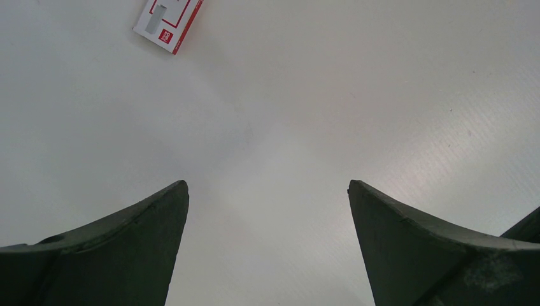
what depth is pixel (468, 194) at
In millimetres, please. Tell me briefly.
Pixel (468, 194) sits 252 millimetres from the camera.

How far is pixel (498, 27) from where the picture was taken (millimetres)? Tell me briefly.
Relative to the camera, pixel (498, 27) sits at a depth of 235 millimetres.

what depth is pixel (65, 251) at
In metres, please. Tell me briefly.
The estimated depth of pixel (65, 251) from the camera is 0.061 metres.

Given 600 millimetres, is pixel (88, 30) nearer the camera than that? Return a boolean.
true

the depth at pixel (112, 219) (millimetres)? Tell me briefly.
In this image, the depth of pixel (112, 219) is roughly 93 millimetres.

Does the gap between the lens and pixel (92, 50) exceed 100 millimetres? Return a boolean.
true

